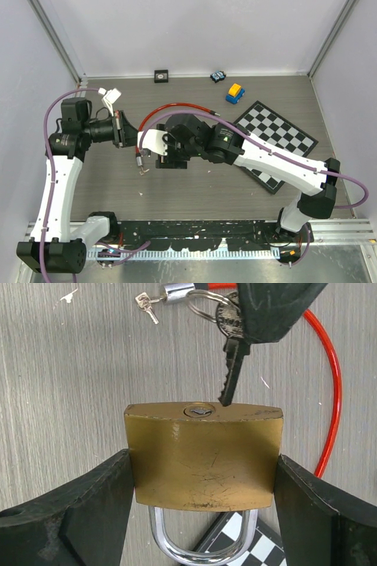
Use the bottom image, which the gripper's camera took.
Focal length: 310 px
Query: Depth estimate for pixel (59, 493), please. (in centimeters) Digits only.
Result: 9.3
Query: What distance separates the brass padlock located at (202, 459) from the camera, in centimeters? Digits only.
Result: 13.0
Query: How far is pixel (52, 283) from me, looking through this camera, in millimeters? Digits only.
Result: 352
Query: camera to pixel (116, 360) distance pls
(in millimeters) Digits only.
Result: 389
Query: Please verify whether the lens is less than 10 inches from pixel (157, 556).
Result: No
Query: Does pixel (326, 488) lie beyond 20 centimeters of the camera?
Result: No
